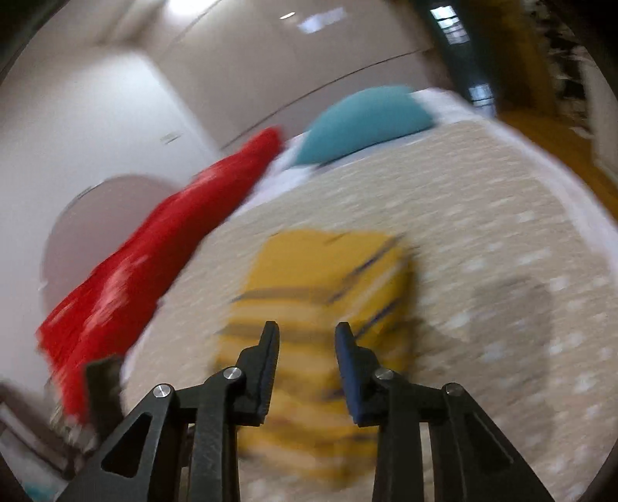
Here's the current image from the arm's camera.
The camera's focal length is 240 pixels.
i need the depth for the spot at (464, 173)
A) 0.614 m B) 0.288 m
B
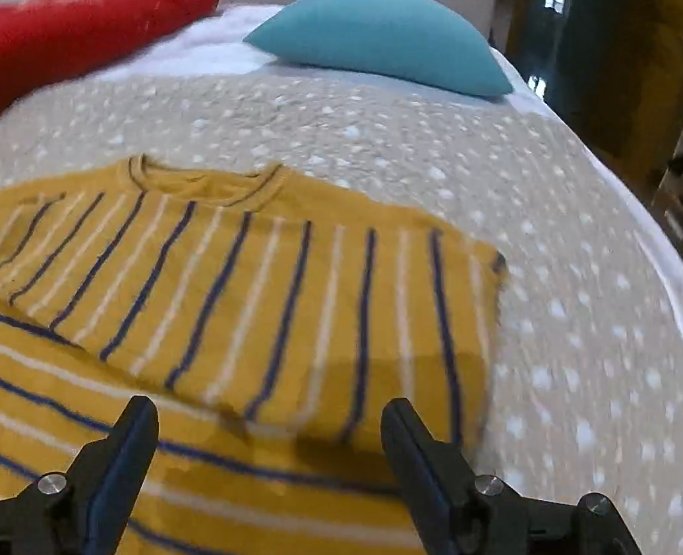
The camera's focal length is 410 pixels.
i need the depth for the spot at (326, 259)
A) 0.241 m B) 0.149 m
A
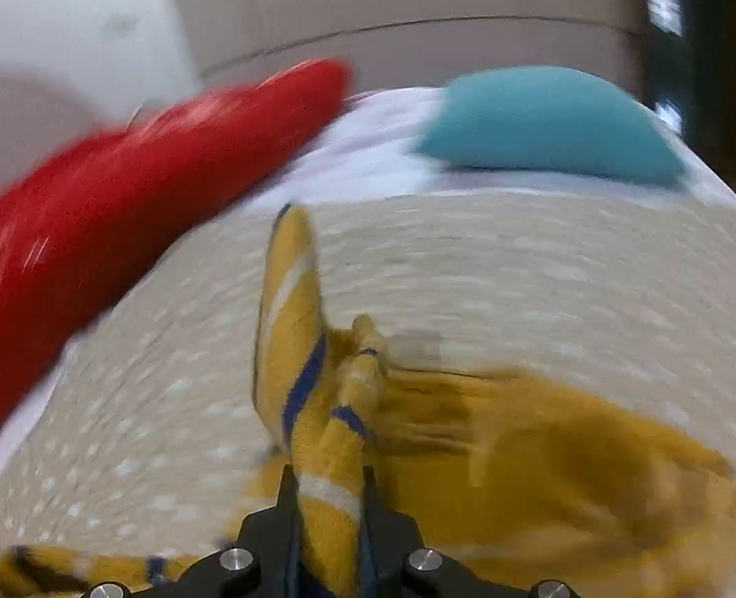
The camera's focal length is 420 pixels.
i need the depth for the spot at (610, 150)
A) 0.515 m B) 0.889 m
A
